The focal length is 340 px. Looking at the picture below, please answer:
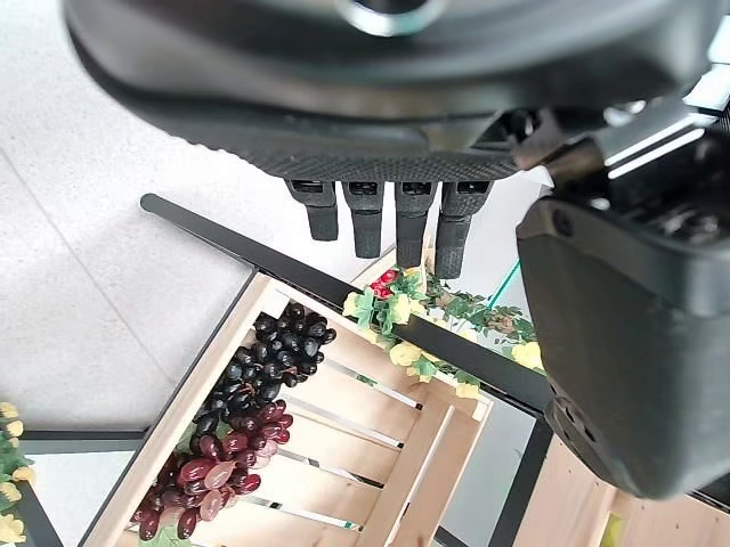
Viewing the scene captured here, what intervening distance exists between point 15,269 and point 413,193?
64.3cm

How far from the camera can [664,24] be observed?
40 millimetres

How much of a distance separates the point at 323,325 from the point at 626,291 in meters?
0.398

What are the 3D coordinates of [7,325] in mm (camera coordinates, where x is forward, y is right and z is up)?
(494, -549, -60)

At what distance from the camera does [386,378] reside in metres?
0.537

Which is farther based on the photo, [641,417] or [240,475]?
[240,475]

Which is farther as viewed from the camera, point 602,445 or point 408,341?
point 408,341

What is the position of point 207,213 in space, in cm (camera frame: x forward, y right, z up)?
(68.8, -35.2, 14.2)

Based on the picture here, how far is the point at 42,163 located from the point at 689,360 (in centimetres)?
68.7

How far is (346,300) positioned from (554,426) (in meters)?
0.293

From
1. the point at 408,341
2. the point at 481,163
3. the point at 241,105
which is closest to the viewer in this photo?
the point at 241,105

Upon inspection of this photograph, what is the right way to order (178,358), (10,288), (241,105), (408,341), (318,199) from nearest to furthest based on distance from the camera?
(241,105) → (318,199) → (408,341) → (10,288) → (178,358)

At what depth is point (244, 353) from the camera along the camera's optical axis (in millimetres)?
400

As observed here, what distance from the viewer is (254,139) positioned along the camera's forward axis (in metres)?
0.061

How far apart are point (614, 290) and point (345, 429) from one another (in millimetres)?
511

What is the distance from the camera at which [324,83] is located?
49 millimetres

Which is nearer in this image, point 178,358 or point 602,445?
point 602,445

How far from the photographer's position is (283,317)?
1.386 feet

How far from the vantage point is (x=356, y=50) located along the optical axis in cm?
4.5

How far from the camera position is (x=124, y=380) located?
2.169ft

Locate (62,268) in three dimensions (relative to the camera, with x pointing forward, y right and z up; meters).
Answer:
(0.526, -0.493, 0.025)

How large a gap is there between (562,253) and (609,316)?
0.013 metres

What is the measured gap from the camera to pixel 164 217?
56.2 cm
